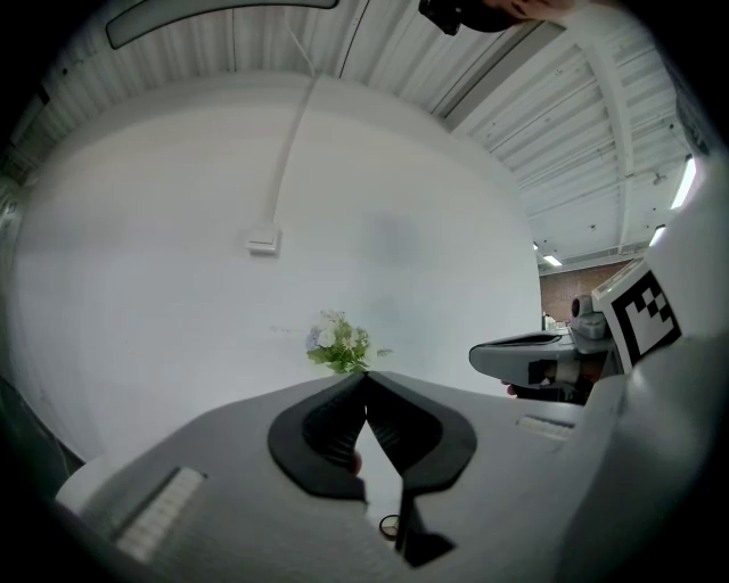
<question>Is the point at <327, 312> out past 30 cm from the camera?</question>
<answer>Yes.</answer>
